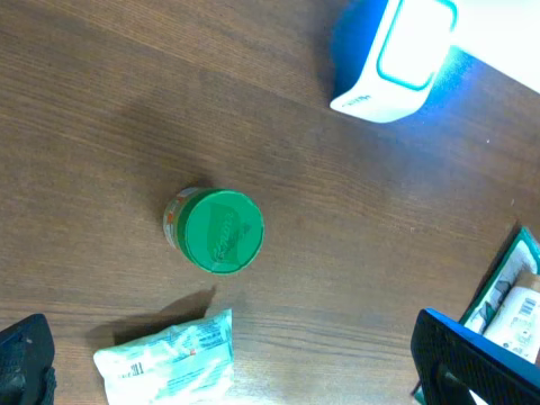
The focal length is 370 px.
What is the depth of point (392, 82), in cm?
35.5
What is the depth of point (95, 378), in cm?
33.1
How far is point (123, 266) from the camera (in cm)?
33.4
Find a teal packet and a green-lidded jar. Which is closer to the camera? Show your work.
Teal packet: pixel (524, 258), depth ≈ 54.4 cm
Green-lidded jar: pixel (213, 215), depth ≈ 27.6 cm
Comparison: 27.6 < 54.4
Closer: green-lidded jar
